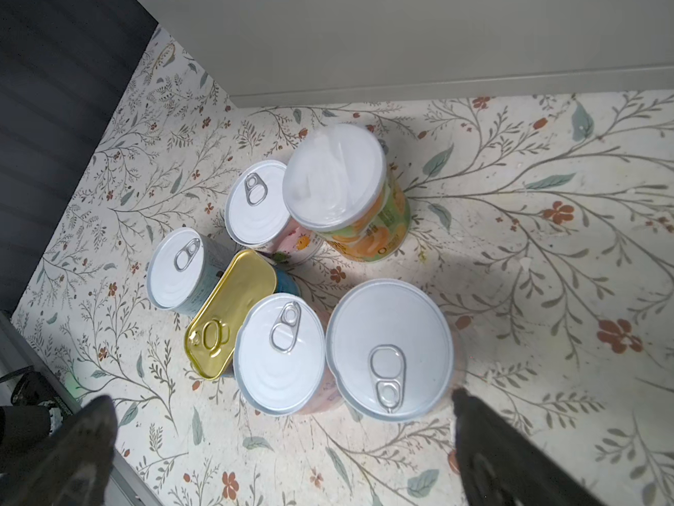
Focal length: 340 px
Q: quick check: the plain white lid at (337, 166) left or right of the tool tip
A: right
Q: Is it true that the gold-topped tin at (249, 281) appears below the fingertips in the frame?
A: no
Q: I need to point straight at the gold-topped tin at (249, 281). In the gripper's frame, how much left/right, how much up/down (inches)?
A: left by 1.1 inches; down by 3.4 inches
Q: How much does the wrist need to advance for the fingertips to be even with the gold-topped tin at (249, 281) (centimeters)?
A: 17.5 centimeters
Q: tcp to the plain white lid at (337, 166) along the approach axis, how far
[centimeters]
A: 16.2 centimeters
